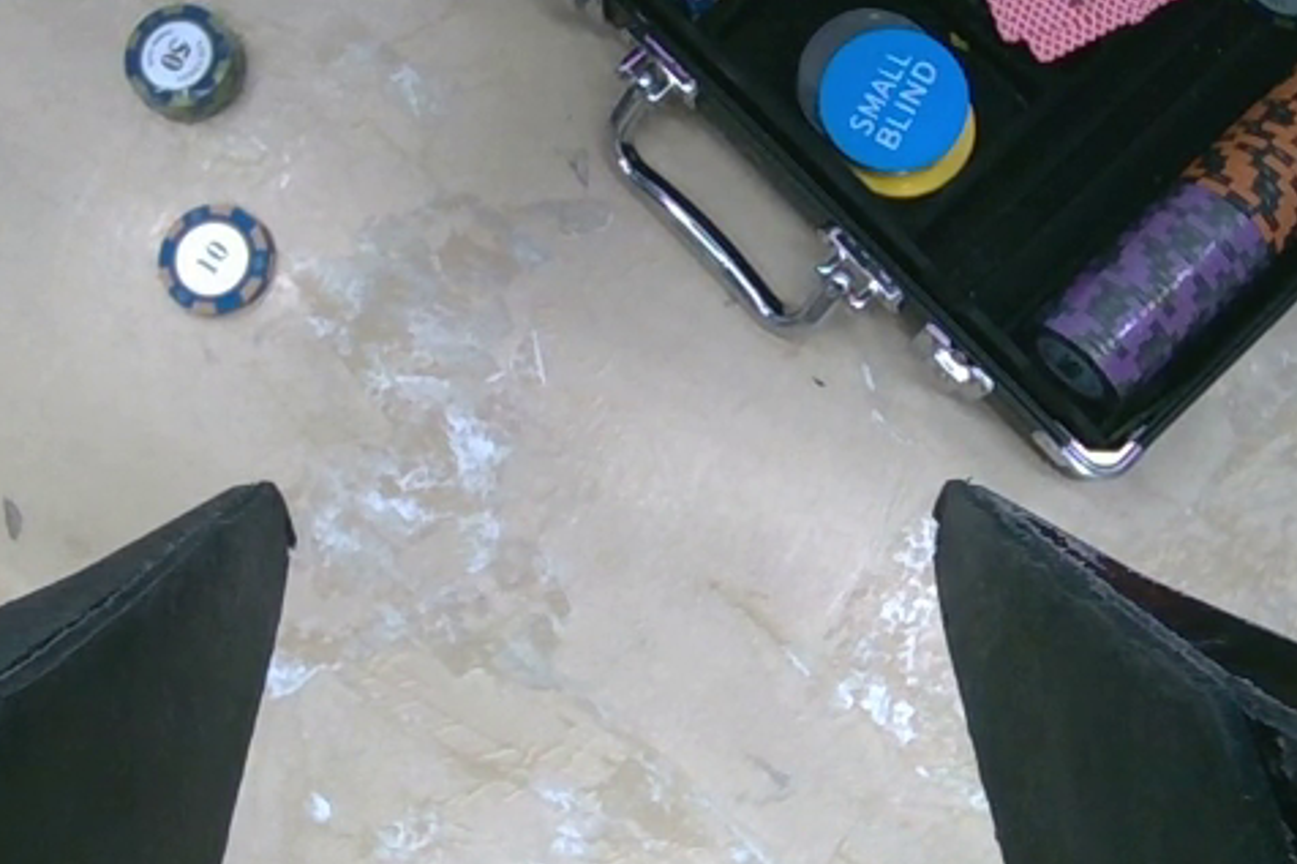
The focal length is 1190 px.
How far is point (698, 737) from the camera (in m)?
0.40
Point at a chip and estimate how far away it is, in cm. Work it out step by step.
Pixel: (213, 243)
Edges: (159, 260), (273, 260)
Span in pixels = 273 - 159 = 114 px
Actual span ≈ 4.2 cm
Depth = focal length × actual span / span in pixels = 1190 × 4.2 / 114 = 43.8 cm
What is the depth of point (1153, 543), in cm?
39.5
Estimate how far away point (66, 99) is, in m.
0.44
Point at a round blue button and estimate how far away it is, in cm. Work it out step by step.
Pixel: (895, 91)
Edges: (818, 102), (968, 102)
Span in pixels = 968 - 818 = 150 px
Actual span ≈ 5.0 cm
Depth = focal length × actual span / span in pixels = 1190 × 5.0 / 150 = 39.7 cm
